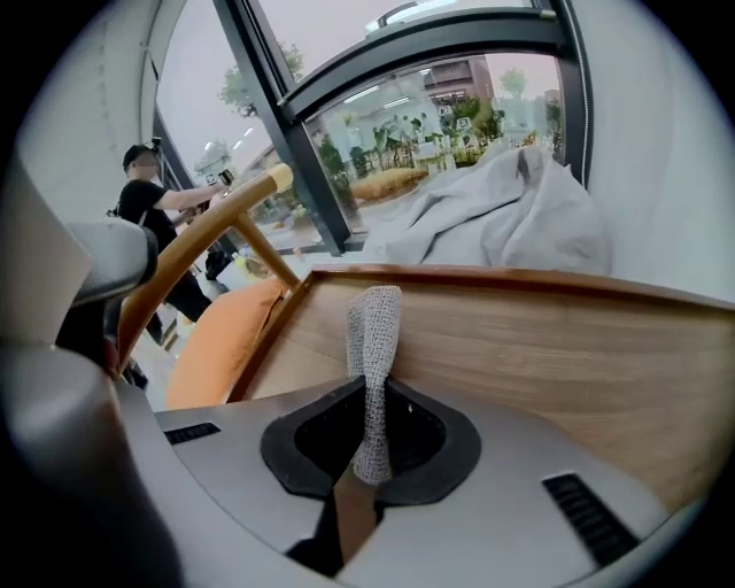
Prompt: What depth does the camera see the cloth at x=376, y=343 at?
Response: In camera coordinates, the cloth at x=376, y=343 has a depth of 102 mm.

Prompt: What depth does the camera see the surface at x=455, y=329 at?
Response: In camera coordinates, the surface at x=455, y=329 has a depth of 117 mm.

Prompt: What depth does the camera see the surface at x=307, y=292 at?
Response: In camera coordinates, the surface at x=307, y=292 has a depth of 203 mm.

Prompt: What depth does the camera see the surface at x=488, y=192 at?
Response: In camera coordinates, the surface at x=488, y=192 has a depth of 332 mm.

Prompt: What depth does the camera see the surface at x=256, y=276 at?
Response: In camera coordinates, the surface at x=256, y=276 has a depth of 968 mm.

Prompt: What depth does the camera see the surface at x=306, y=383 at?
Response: In camera coordinates, the surface at x=306, y=383 has a depth of 130 mm.

